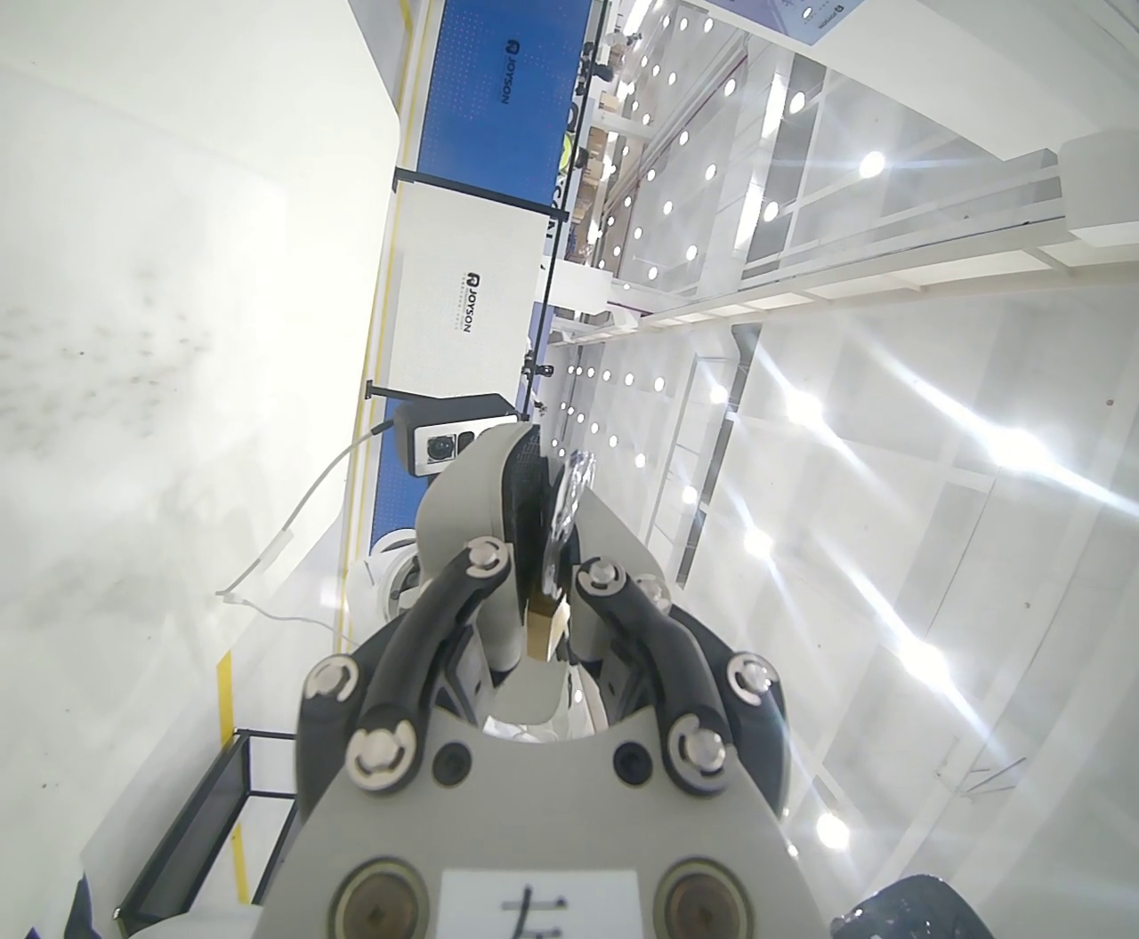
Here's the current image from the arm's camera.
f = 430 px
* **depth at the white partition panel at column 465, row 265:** 2.712 m
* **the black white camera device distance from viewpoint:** 0.225 m
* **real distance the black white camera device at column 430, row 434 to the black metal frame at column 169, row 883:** 2.301 m
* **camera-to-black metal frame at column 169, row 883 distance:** 1.338 m
